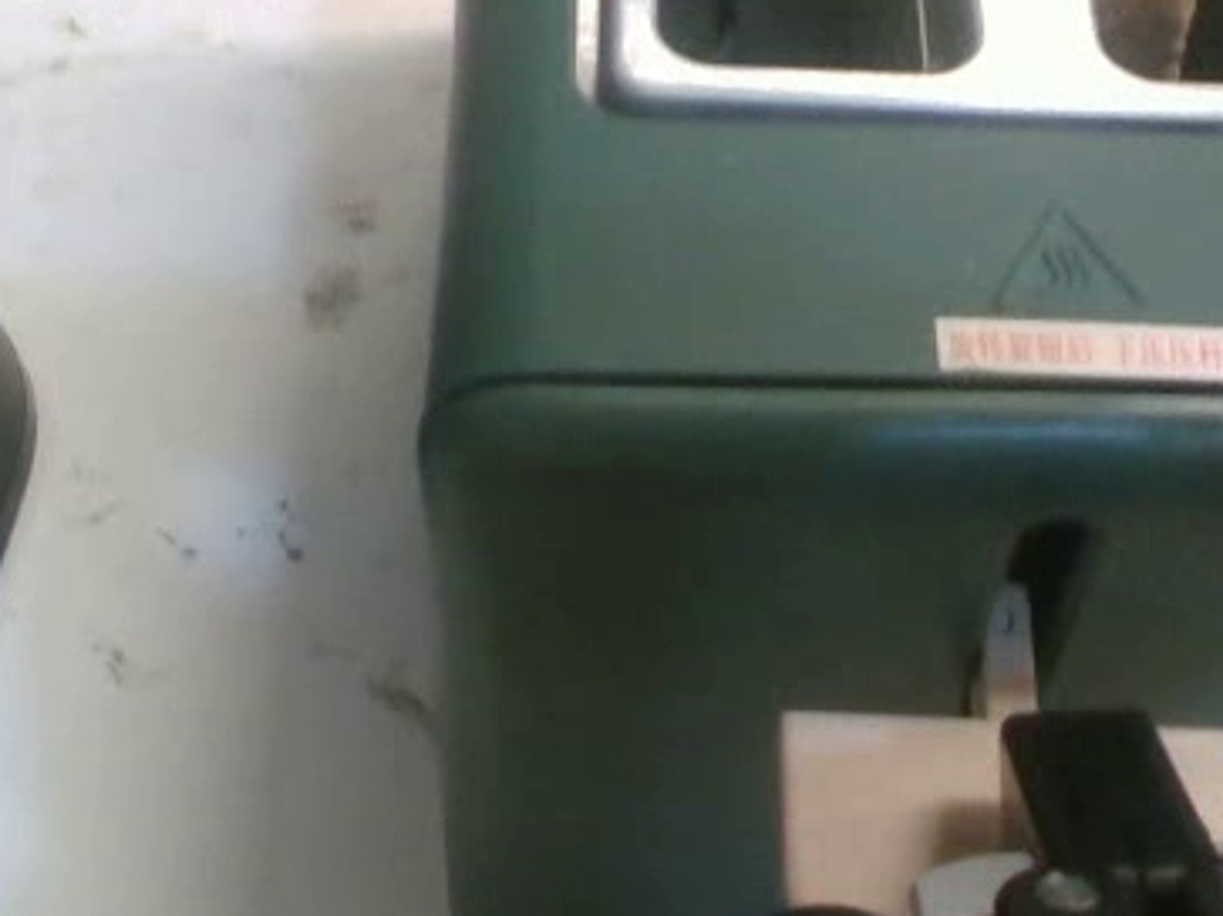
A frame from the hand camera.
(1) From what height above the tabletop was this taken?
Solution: around 30.9 cm
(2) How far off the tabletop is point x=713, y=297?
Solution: around 15.6 cm
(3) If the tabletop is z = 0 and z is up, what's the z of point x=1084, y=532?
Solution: around 14.1 cm
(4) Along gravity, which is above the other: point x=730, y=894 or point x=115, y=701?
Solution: point x=730, y=894
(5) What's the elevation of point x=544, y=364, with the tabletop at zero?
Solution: around 15.5 cm
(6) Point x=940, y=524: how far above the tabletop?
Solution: around 14.3 cm
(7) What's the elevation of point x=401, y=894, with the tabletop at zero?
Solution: around 0.0 cm
